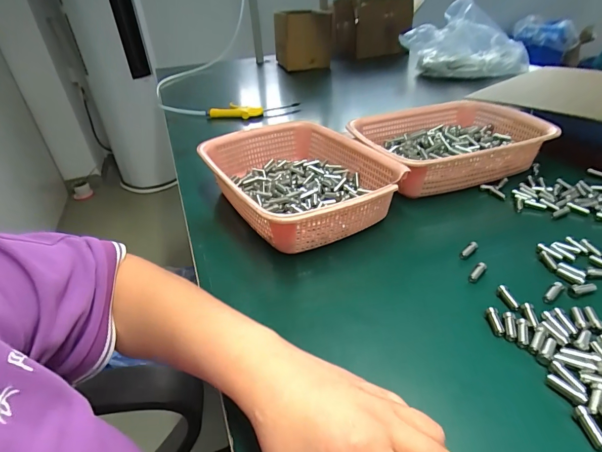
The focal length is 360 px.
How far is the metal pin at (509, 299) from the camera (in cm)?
35.9
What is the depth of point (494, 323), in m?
0.33
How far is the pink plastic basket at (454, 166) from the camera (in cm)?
60.8
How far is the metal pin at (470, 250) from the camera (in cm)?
42.3
